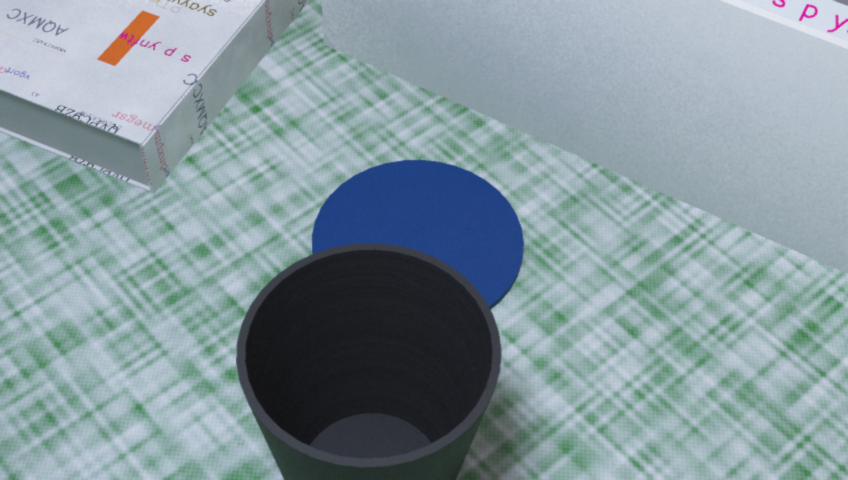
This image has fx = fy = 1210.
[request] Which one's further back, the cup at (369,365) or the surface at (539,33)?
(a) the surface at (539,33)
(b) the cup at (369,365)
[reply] a
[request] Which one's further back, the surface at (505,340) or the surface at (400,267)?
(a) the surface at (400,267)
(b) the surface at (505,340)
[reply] b
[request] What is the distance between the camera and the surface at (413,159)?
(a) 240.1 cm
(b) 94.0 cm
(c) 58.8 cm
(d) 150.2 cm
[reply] c
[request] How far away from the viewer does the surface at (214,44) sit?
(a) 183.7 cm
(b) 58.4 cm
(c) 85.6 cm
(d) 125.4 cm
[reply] b
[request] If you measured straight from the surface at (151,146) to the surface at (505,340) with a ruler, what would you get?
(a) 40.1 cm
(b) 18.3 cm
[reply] b
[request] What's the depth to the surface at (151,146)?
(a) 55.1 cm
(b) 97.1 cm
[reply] a
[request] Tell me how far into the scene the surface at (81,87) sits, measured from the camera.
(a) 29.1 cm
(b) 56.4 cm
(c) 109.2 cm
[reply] b
